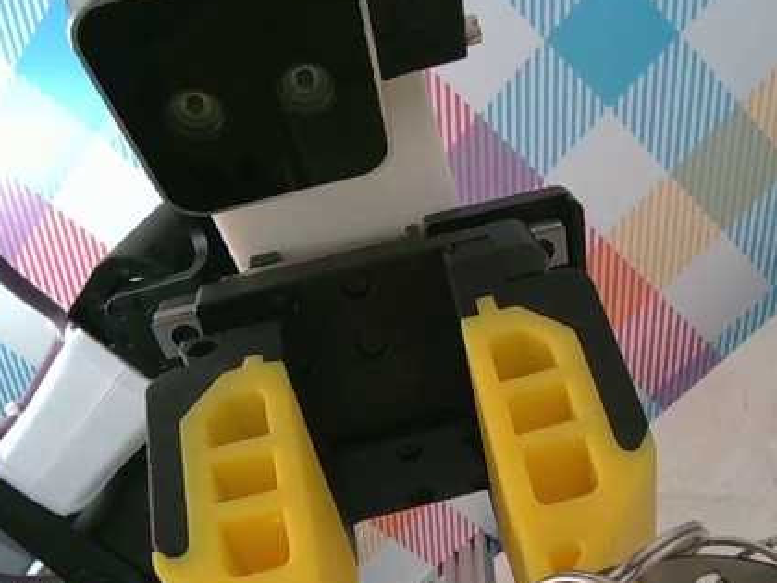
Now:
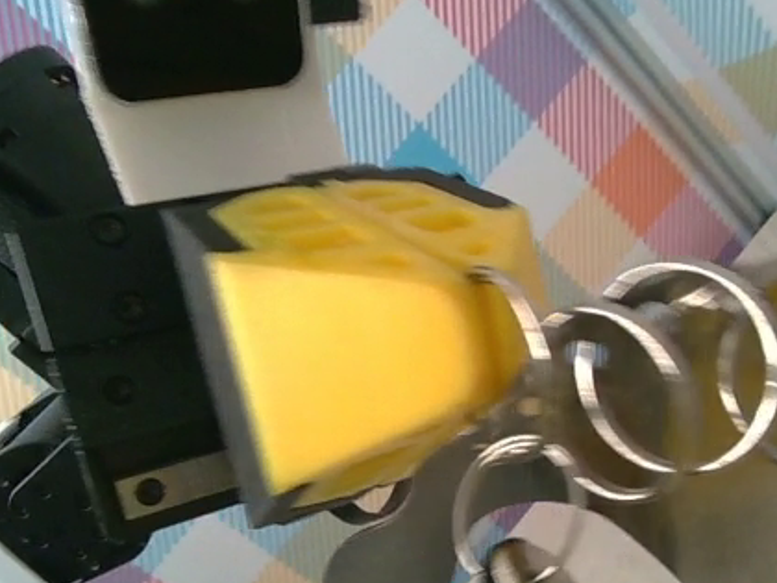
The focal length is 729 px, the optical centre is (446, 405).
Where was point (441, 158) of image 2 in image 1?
[637, 1]
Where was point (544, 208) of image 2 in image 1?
[753, 61]
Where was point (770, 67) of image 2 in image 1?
out of view
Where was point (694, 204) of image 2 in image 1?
out of view
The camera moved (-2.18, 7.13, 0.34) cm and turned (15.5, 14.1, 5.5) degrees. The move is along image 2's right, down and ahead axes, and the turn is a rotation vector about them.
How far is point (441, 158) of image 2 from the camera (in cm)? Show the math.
In image 1: (637, 1)
Lens distortion: small
Without the rotation = (637, 1) rotated by (-15.5, -14.1, -5.5) degrees = (417, 231)
Parallax in y = 231 - 158 = 73 px
Pixels from centre = 231 - 405 = -174 px
Depth = (focal length * move down - pixels from centre * move ahead) / parallax = (729 * 7.13 - (-174) * 0.34) / 73 = (5197.77 - (-59.16)) / 73 = 5256.93 / 73 = 72.0 cm
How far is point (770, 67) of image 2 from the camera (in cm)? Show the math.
In image 1: out of view, so can't triangulate
Depth by eye ≈ 64.4 cm
